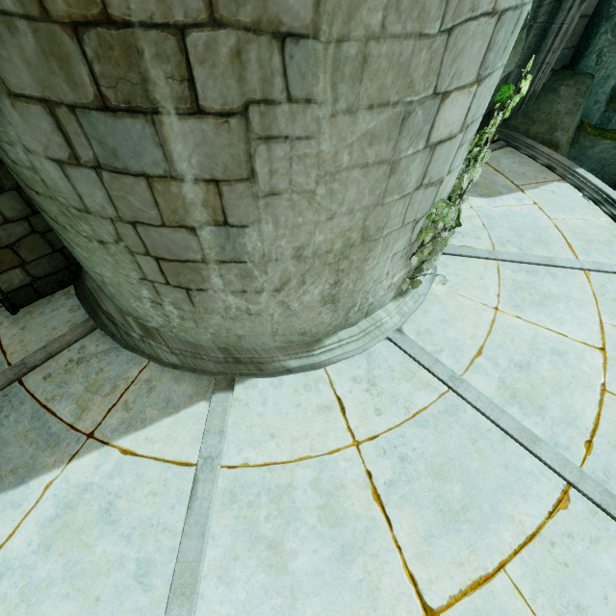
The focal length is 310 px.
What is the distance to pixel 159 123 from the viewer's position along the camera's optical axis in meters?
1.82

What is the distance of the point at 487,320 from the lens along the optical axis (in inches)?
177

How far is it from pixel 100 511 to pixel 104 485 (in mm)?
223

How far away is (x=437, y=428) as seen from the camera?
11.6 feet

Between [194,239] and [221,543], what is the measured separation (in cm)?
274

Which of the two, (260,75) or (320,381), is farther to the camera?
(320,381)

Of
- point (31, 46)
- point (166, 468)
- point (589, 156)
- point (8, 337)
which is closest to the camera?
point (31, 46)

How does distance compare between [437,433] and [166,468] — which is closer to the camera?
[166,468]

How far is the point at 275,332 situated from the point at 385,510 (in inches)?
84.4

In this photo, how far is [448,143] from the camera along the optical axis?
2625 millimetres

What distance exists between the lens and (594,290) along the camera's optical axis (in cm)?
495

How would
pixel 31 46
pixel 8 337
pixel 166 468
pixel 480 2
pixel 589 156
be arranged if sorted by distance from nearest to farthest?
pixel 31 46
pixel 480 2
pixel 166 468
pixel 8 337
pixel 589 156

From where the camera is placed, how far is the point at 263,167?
2.06 meters

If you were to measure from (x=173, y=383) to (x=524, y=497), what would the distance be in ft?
13.2

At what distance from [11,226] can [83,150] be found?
2.71m

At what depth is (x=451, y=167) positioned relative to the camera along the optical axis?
308 cm

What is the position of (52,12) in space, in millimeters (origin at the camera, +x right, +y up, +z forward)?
(-1211, 1398, 1460)

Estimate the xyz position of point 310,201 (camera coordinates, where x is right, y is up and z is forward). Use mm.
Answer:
(18, 806, 2334)

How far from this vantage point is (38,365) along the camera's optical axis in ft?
12.5

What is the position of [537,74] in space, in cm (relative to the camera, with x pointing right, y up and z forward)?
(544, 554, 730)

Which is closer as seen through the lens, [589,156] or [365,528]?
[365,528]

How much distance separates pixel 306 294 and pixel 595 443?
12.1 feet

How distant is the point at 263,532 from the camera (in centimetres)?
289
